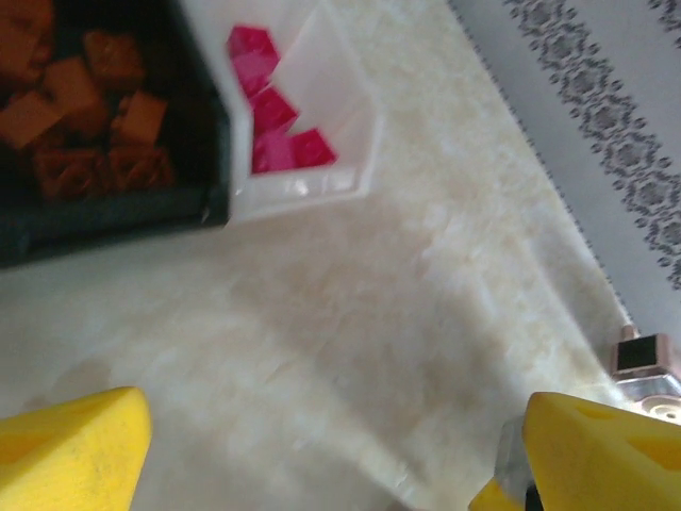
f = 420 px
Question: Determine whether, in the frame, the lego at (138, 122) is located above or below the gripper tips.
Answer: Above

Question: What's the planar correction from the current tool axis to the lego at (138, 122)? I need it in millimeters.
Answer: Left 118 mm, up 36 mm

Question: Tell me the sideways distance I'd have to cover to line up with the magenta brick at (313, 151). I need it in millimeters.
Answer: Left 18 mm

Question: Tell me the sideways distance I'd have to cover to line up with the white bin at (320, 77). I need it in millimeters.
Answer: Left 13 mm

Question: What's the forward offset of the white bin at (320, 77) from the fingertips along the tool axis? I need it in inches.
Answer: Roughly 11.4 in

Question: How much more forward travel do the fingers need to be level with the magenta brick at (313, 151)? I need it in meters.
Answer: Roughly 0.256 m

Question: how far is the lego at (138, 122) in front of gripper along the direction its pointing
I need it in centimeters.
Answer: Roughly 18.8 cm

